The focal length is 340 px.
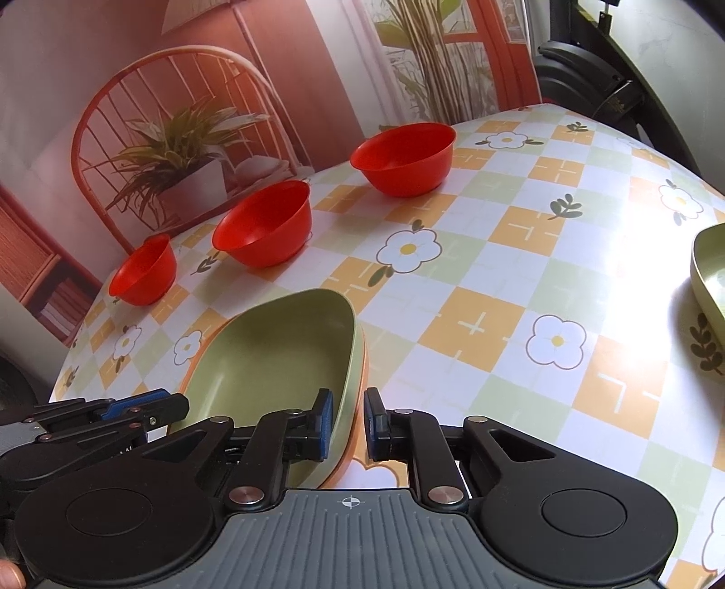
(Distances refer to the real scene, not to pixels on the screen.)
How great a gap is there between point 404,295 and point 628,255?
19.3 centimetres

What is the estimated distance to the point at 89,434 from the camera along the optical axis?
12.1 cm

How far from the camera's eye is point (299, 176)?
60.9cm

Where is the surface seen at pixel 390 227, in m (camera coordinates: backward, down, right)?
(-0.322, -0.087, 0.042)

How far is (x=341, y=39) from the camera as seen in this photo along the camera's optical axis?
0.430 meters

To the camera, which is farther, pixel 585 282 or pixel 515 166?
pixel 515 166

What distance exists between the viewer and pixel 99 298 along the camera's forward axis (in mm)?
535

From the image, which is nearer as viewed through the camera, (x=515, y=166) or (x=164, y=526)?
(x=164, y=526)

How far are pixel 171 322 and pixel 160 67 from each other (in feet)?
1.392

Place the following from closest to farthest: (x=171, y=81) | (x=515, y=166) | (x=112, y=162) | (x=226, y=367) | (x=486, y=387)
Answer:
(x=486, y=387) < (x=226, y=367) < (x=515, y=166) < (x=171, y=81) < (x=112, y=162)

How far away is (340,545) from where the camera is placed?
0.147ft

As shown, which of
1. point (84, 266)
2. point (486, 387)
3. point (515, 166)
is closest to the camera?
point (486, 387)

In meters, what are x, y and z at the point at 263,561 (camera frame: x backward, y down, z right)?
(-0.040, 0.037, -0.013)

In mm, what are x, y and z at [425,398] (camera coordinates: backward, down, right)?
(-202, 51, 48)

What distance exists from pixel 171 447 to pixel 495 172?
0.374 m

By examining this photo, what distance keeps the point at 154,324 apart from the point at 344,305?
0.306 m

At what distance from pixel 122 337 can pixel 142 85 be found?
41.3 cm

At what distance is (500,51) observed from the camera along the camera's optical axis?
0.452m

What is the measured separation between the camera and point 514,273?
233 mm

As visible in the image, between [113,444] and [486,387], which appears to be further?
[486,387]

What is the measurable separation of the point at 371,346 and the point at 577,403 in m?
0.146

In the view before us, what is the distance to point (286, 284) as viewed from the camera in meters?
0.325

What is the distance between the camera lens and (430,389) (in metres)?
0.204
